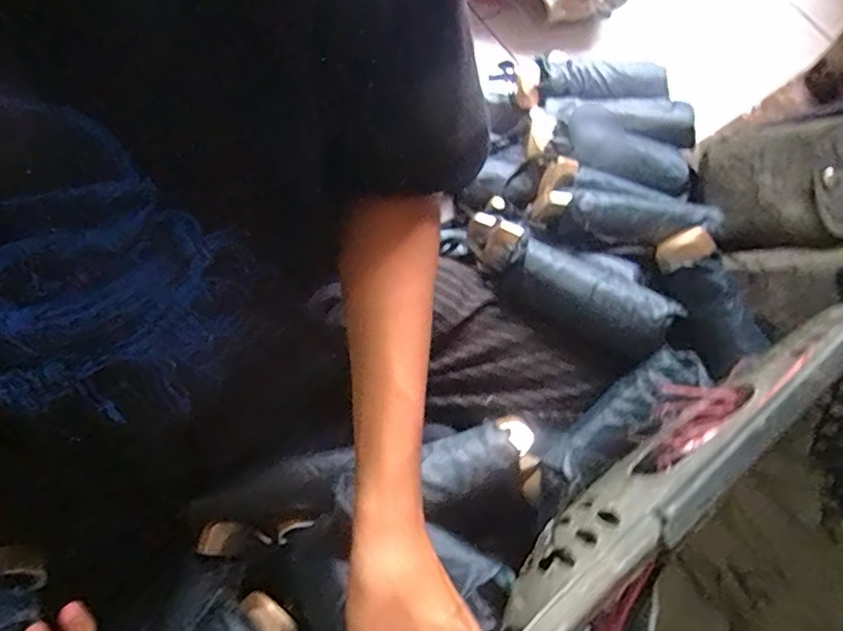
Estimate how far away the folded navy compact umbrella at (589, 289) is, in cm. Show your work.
Endpoints: (468, 241), (665, 337)
Physical size: about 20.1 cm
Size in the image = sqrt((665 - 468)^2 + (337 - 241)^2) = 219 px
Focal length: about 590 px
Depth = focal length * physical size / size in the image = 590 * 20.1 / 219 = 54.2 cm
